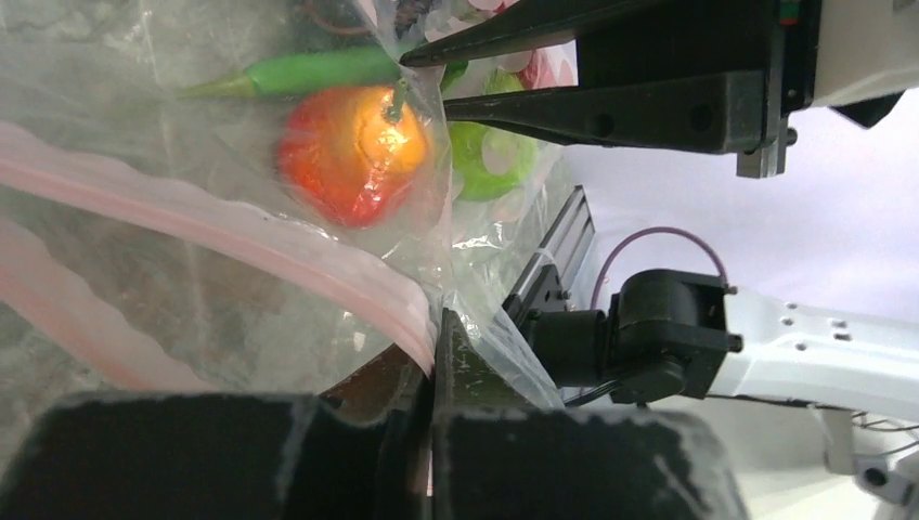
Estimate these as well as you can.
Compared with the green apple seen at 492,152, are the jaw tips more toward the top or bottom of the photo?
bottom
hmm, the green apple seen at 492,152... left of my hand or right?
right
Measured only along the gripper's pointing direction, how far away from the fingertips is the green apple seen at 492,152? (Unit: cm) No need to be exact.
12 cm
